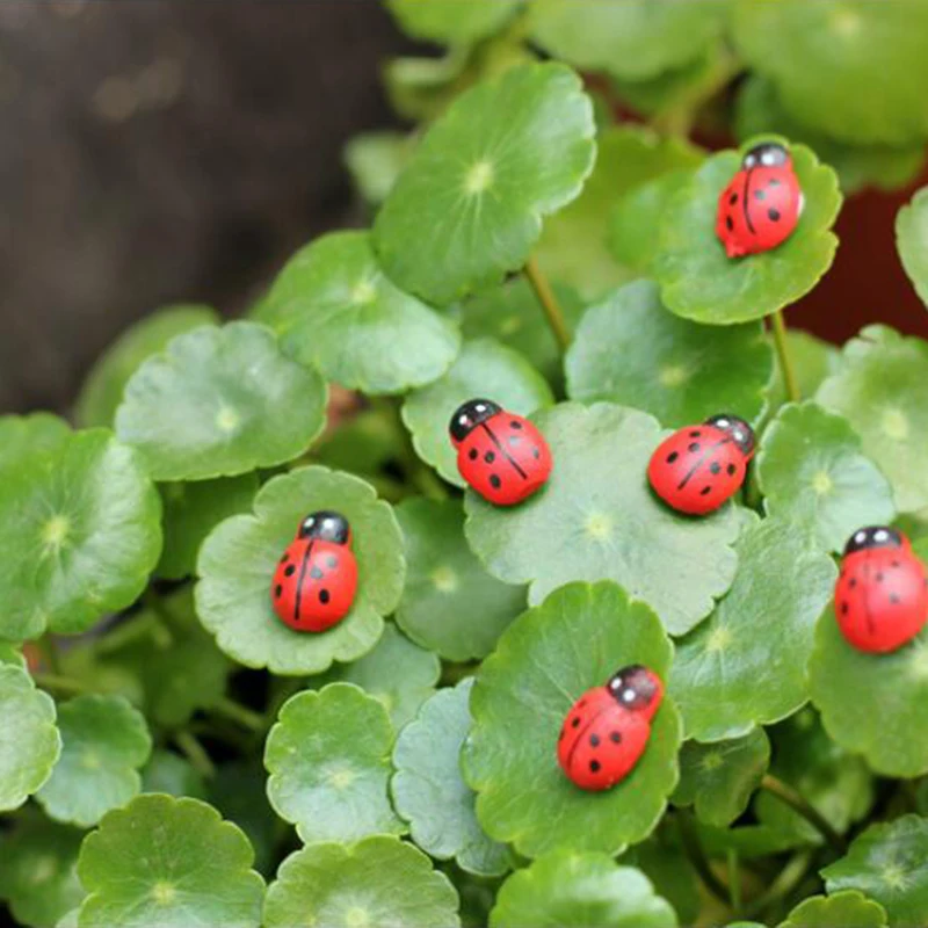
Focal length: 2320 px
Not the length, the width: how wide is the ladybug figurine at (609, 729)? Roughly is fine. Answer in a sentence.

The ladybug figurine at (609, 729) measures 8 millimeters across.

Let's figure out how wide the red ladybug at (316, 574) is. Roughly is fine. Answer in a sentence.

Measured across, the red ladybug at (316, 574) comes to 8 millimeters.

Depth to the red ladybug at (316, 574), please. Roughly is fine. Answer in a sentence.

Seen from the camera, the red ladybug at (316, 574) lies at a depth of 233 millimeters.

